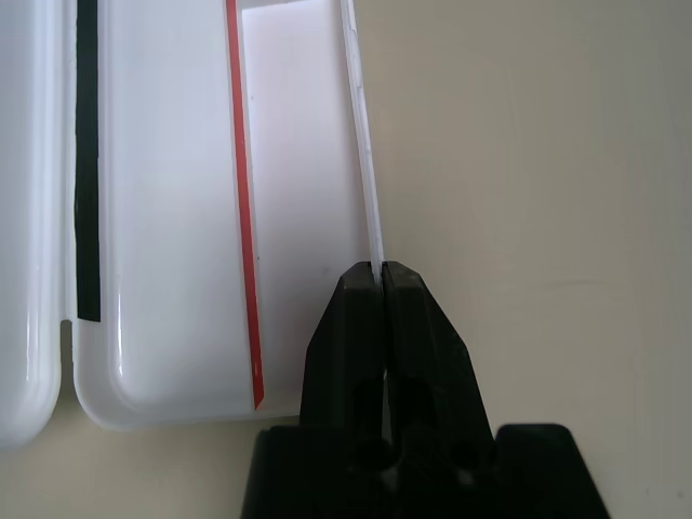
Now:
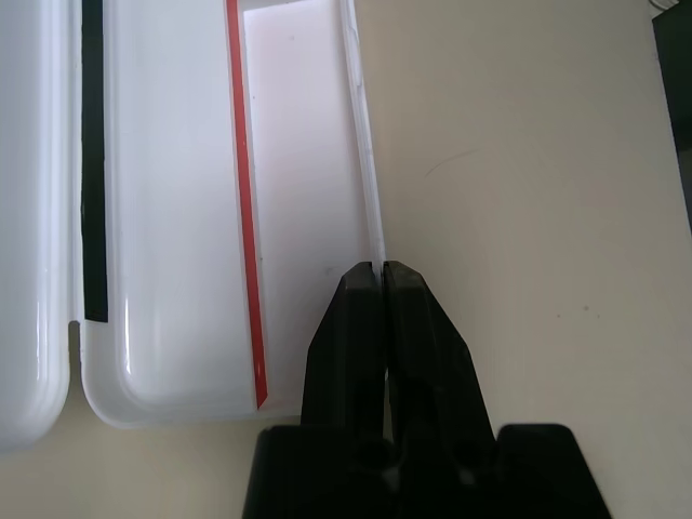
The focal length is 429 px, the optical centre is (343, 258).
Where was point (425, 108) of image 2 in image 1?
[567, 219]
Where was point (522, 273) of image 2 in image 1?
[626, 431]
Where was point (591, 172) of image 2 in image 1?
out of view
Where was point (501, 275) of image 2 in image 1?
[602, 425]
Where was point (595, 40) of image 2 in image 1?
out of view
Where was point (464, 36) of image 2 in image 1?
[626, 159]
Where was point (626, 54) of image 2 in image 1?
out of view
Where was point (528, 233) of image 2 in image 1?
[642, 389]
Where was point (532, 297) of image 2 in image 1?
[630, 462]
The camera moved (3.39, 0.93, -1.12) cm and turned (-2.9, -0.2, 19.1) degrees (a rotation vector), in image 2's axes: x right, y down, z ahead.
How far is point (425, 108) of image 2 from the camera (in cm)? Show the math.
Same point in image 1: (567, 219)
Lens distortion: small
Corrected for the turn = (567, 219) rotated by (2.9, 0.2, -19.1) degrees = (542, 125)
Parallax in x = 542 - 425 = 117 px
Pixels from centre = 542 - 343 = 199 px
Depth = (focal length * move right - pixels from centre * move ahead) / parallax = (429 * 3.39 - 199 * (-1.12)) / 117 = (1454.31 - (-222.88)) / 117 = 1677.19 / 117 = 14.3 cm
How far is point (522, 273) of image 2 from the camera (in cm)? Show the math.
Same point in image 1: (626, 431)
Lens distortion: small
Corrected for the turn = (626, 431) rotated by (2.9, 0.2, -19.1) degrees = (661, 307)
Parallax in x = 661 - 522 = 139 px
Pixels from centre = 661 - 343 = 318 px
Depth = (focal length * move right - pixels from centre * move ahead) / parallax = (429 * 3.39 - 318 * (-1.12)) / 139 = (1454.31 - (-356.16)) / 139 = 1810.47 / 139 = 13.0 cm
